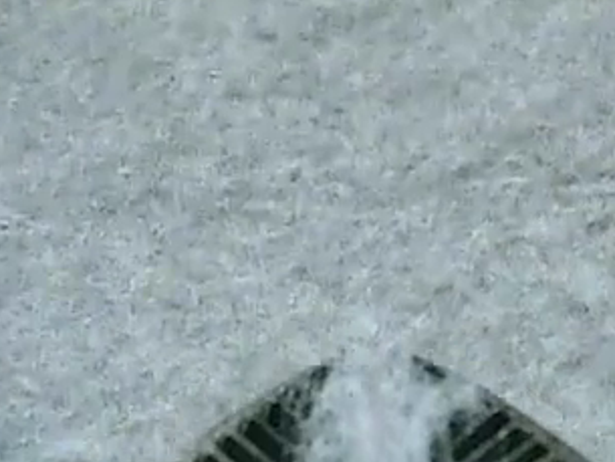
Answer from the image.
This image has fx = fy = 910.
Pixel (372, 180) — depth in mm? Number only.
=> 238
What's the camera depth reading for pixel (174, 17) in mm? Number only.
=> 278
Say how far pixel (55, 91) is from pixel (174, 17). I need it in mm. Number only.
=> 41
Estimate the distance that separates pixel (372, 180) and pixel (563, 101). I need it in mm. Number only.
=> 57
Quick sanity check: pixel (55, 91) more than 420 millimeters out from the camera? (Y/N)
=> N
